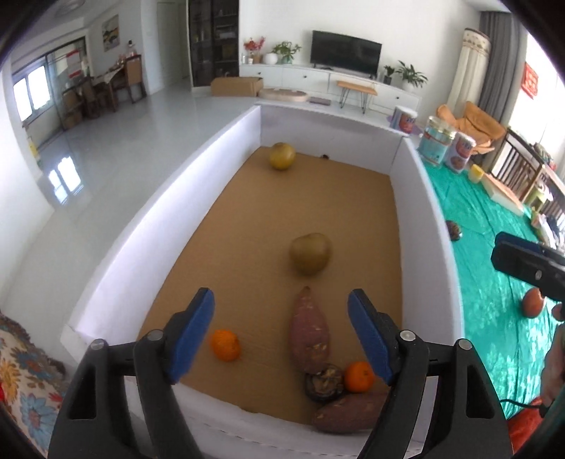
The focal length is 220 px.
camera to the surface at [243, 101] distance pls
1. 1.35 metres
2. 2.17 metres
2. 2.17 metres

Which is nearer to the camera, would you say: the surface at [217, 60] or the surface at [229, 240]?
1. the surface at [229, 240]
2. the surface at [217, 60]
1. the surface at [229, 240]

Say whether the surface at [136, 162] sits closer to the lens than the surface at [398, 322] does.
1. No
2. Yes
1. No

Which is at a greater distance from the camera, the surface at [335, 268] or the surface at [312, 51]?
1. the surface at [312, 51]
2. the surface at [335, 268]
1. the surface at [312, 51]

Kindly provide the distance between the surface at [229, 240] and the surface at [335, 268].
1. 0.14 metres
2. 0.08 metres
1. 0.14 metres

How much is the distance from the surface at [243, 101] to the surface at [136, 162]?
1. 1.43 metres
2. 2.26 metres
1. 1.43 metres

